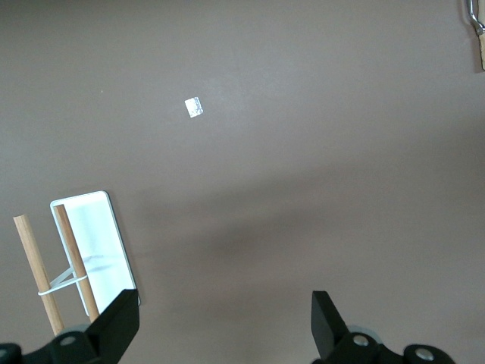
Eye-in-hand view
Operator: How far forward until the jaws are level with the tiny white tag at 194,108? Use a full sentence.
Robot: The fingertips would come level with the tiny white tag at 194,108 after a forward move of 0.36 metres.
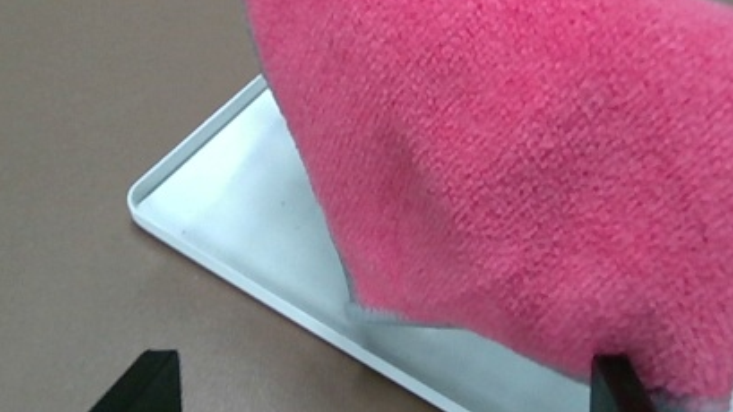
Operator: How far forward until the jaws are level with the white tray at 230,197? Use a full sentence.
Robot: The fingertips would come level with the white tray at 230,197 after a forward move of 0.11 metres.
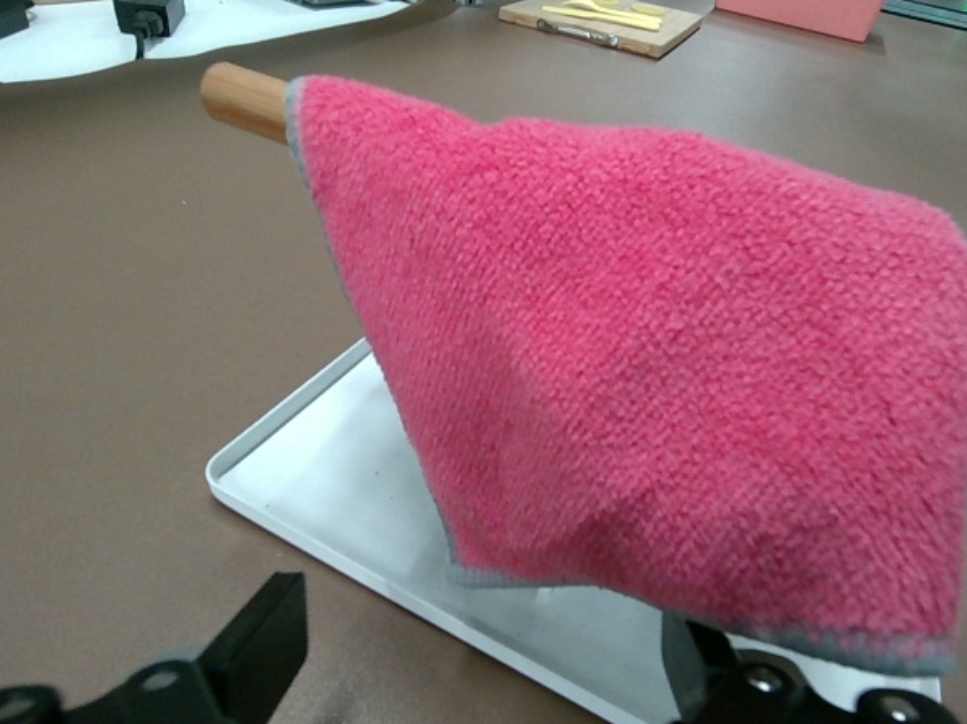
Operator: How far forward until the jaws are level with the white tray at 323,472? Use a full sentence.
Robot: The fingertips would come level with the white tray at 323,472 after a forward move of 0.07 metres.
